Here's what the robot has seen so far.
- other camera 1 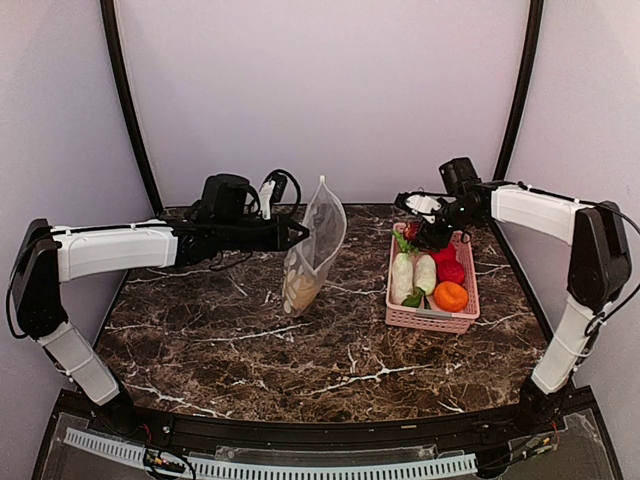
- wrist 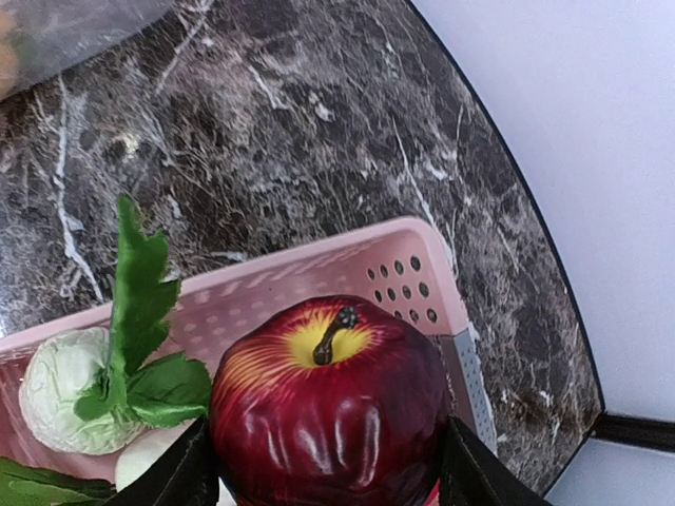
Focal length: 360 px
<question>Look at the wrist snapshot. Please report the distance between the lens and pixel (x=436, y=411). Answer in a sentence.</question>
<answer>Pixel (x=436, y=411) lies at roughly 85 mm from the camera.</answer>
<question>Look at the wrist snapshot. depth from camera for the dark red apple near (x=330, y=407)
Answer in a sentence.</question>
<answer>The dark red apple near (x=330, y=407) has a depth from the camera of 73 mm.</answer>
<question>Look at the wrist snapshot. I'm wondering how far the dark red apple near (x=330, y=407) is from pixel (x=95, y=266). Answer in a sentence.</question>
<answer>As the crow flies, pixel (x=95, y=266) to the dark red apple near (x=330, y=407) is 188 mm.</answer>
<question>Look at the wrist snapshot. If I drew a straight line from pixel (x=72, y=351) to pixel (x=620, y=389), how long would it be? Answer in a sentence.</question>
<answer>As the crow flies, pixel (x=72, y=351) to pixel (x=620, y=389) is 548 mm.</answer>
